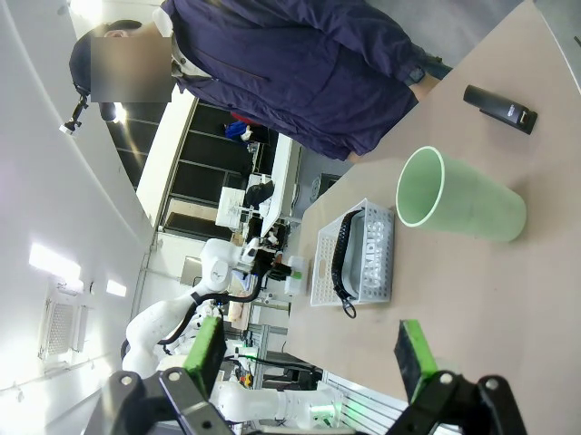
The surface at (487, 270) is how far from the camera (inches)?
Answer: 16.2 in
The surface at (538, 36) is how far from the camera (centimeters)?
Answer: 29.6 cm
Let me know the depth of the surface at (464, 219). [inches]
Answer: 11.7 in
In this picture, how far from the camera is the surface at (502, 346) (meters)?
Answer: 0.355 m
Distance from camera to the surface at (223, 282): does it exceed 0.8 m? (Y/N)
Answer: Y
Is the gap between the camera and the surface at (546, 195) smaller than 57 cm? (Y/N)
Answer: Y
